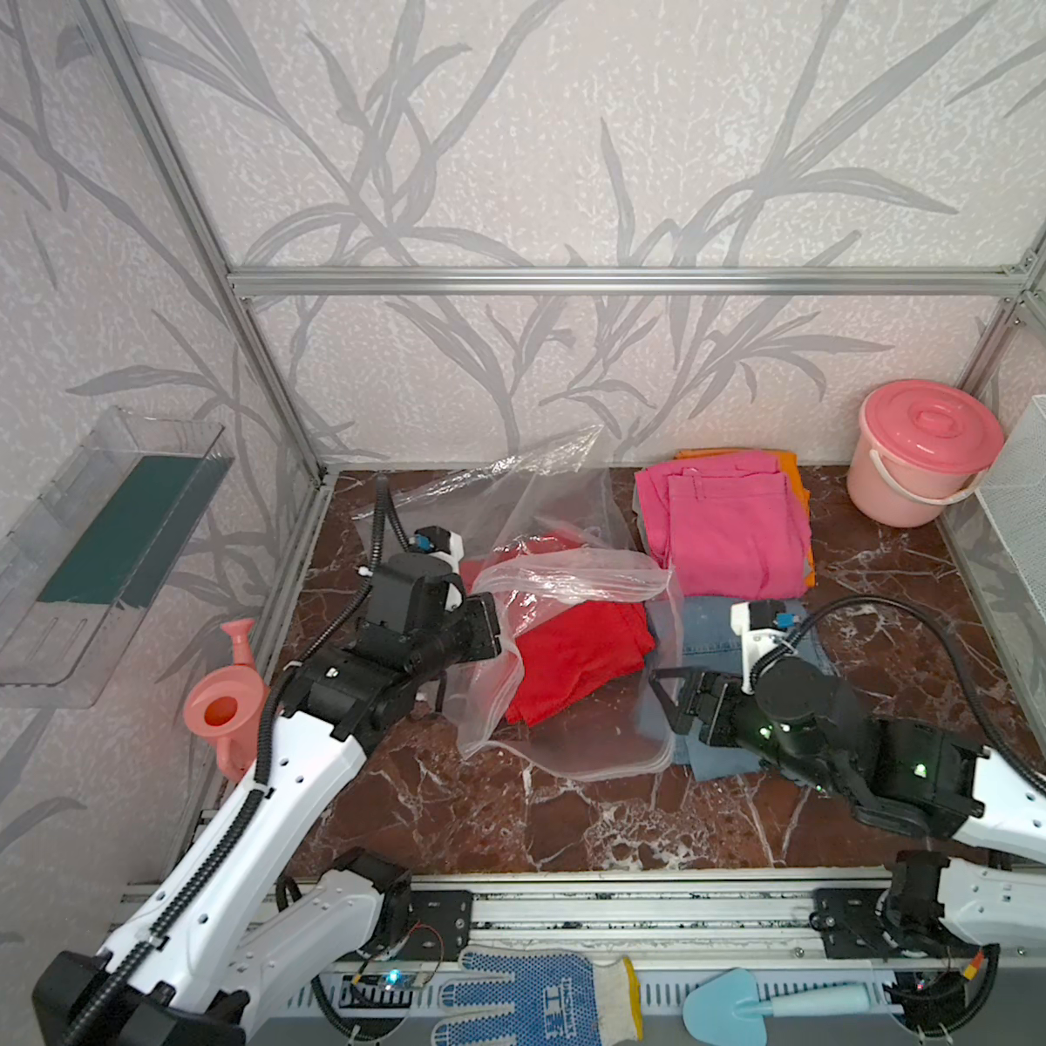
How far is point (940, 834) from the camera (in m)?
0.497
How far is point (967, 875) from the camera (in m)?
0.630
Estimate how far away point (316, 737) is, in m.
0.479
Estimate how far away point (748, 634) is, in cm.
63.0
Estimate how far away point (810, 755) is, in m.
0.517
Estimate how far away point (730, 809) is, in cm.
83.8
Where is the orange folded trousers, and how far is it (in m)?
(795, 480), 1.157 m
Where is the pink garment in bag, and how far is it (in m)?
(723, 526), 1.025 m
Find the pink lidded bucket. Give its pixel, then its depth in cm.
(896, 478), 102.3 cm
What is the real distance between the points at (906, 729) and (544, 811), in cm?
49.9
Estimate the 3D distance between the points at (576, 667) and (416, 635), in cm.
37.6
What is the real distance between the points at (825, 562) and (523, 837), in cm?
64.7
